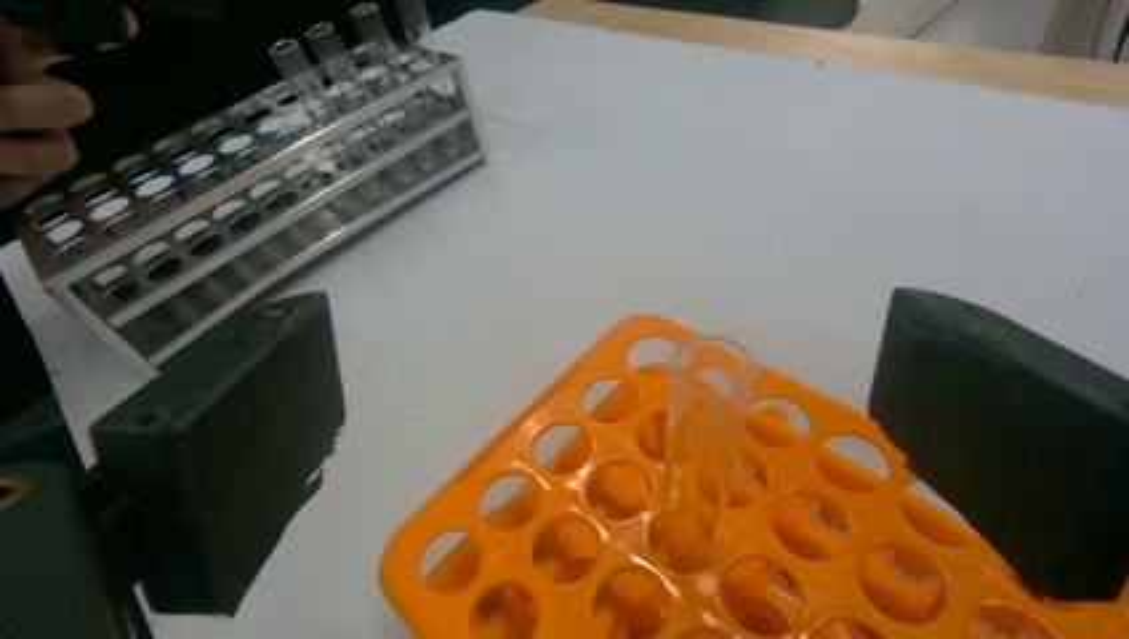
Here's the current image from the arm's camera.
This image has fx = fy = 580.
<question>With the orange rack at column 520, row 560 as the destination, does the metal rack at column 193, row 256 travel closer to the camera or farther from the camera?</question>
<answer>Closer.</answer>
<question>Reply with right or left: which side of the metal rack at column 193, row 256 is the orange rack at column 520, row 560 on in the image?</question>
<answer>Right.</answer>
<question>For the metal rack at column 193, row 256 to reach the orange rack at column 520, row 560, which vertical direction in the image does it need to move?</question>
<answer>Down.</answer>
